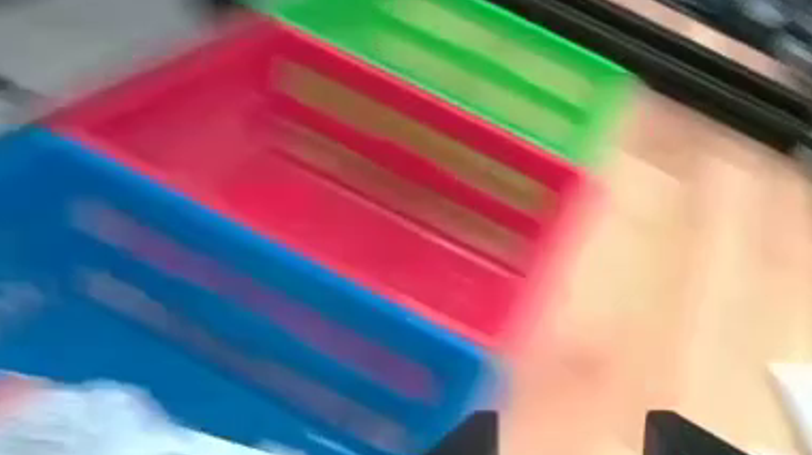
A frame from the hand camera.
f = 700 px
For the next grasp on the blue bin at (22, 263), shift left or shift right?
Easy: left.
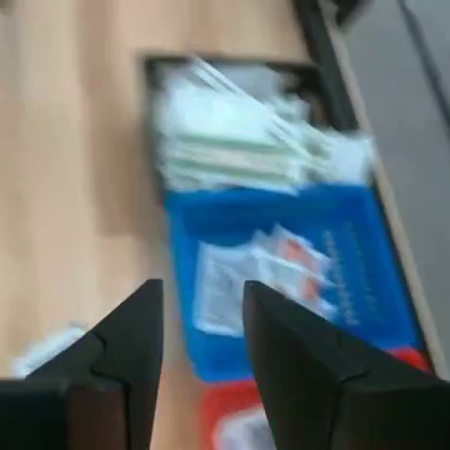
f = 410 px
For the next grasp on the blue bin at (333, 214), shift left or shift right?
Easy: right.
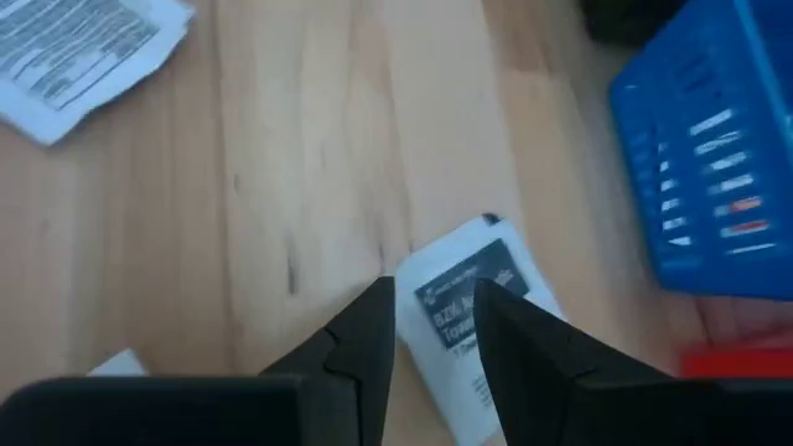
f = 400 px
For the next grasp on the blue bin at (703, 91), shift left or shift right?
Easy: right.
